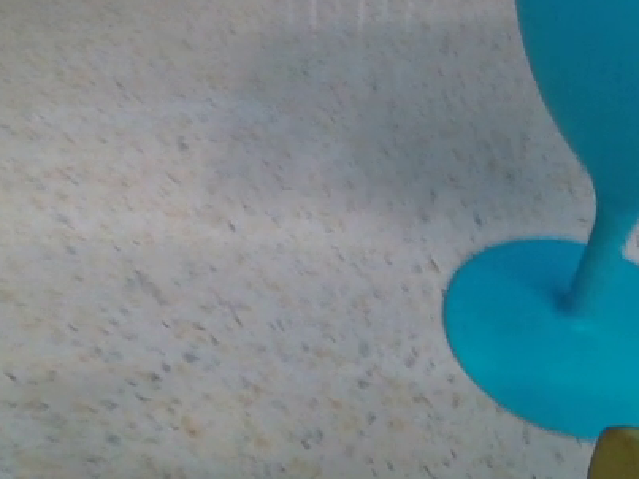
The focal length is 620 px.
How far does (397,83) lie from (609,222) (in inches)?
6.23

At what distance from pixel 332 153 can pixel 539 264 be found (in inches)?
3.75

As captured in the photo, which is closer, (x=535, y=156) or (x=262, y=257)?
(x=262, y=257)

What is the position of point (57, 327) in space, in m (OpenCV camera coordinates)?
(-0.087, 0.029, 0.198)

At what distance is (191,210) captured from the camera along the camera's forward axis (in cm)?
23.7

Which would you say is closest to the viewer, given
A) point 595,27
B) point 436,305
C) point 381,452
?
point 595,27

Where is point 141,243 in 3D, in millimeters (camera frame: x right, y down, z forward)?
(-66, 1, 225)

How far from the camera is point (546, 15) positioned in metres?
0.111

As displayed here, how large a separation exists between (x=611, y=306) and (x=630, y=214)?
53mm

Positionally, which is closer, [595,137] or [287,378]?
[595,137]

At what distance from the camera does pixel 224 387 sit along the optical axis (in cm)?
18.2

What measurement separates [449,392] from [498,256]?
0.182ft

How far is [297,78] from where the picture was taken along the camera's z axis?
0.302m

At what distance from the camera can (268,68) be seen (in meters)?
0.310

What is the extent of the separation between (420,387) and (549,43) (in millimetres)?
104

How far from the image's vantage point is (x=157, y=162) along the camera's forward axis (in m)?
0.259

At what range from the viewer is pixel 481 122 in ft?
0.892

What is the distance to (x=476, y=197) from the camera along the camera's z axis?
0.239 metres

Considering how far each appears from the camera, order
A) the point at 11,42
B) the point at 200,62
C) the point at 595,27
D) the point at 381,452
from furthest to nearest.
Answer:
the point at 11,42
the point at 200,62
the point at 381,452
the point at 595,27

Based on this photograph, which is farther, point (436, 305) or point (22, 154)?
point (22, 154)

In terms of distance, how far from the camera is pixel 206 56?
1.056ft

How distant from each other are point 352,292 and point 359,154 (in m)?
0.074

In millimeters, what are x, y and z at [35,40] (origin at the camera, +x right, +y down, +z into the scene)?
(-164, -115, 342)
